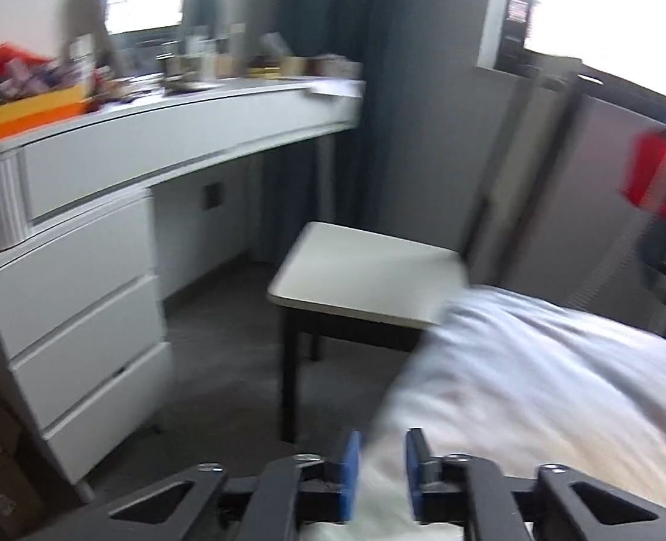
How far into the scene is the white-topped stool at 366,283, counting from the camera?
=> About 958 mm
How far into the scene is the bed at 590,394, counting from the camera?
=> About 295 mm
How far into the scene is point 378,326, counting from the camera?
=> About 870 mm
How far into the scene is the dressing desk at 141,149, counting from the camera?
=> About 817 mm
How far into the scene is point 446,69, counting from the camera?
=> About 1493 mm
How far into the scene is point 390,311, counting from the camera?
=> About 864 mm
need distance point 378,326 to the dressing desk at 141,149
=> About 594 mm
